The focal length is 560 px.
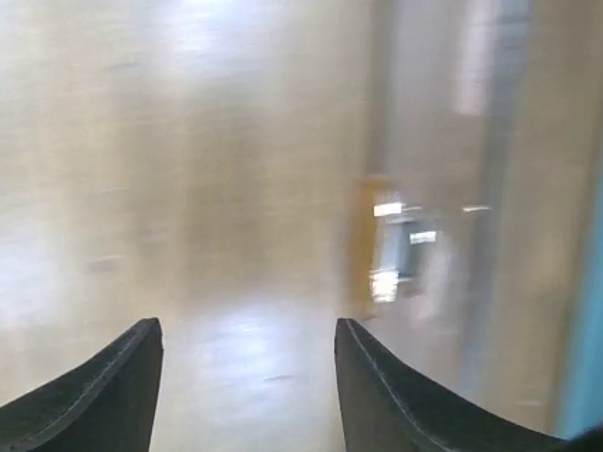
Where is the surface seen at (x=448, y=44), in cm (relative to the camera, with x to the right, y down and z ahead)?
(4.9, -6.1, 19.4)

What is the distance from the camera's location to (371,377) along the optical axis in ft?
0.33

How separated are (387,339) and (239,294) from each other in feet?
0.20

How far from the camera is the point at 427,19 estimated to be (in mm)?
191

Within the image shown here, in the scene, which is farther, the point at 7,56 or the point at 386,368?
the point at 7,56

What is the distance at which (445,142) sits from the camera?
20.0 cm

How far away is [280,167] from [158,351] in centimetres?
7.8

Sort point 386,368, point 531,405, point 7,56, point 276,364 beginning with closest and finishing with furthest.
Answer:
point 386,368, point 7,56, point 276,364, point 531,405

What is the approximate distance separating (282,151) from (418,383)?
10.9 cm

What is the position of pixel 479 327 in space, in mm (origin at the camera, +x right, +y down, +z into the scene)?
(69, 40, 218)

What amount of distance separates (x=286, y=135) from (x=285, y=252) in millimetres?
40

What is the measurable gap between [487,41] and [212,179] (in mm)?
104

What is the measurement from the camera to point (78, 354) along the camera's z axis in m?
0.19

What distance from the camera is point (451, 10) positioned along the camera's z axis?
0.19 m

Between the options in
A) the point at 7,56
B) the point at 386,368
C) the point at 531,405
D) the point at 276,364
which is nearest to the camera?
the point at 386,368

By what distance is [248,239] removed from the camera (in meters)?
0.19

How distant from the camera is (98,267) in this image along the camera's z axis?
18.6 cm

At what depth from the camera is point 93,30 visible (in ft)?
0.56

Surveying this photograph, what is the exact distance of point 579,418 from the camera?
23.0 centimetres

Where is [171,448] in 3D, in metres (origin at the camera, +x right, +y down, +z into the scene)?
(-0.049, 0.084, 0.204)

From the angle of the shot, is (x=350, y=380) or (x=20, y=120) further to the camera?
(x=20, y=120)

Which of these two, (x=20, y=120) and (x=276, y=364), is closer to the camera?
(x=20, y=120)

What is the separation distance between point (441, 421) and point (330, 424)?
0.14 metres
